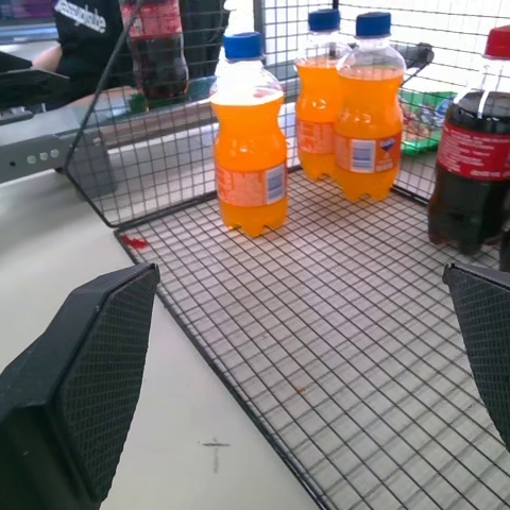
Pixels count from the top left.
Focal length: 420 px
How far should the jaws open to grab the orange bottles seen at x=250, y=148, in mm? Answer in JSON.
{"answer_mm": 54}
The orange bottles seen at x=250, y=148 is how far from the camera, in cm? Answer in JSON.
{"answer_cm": 32.8}
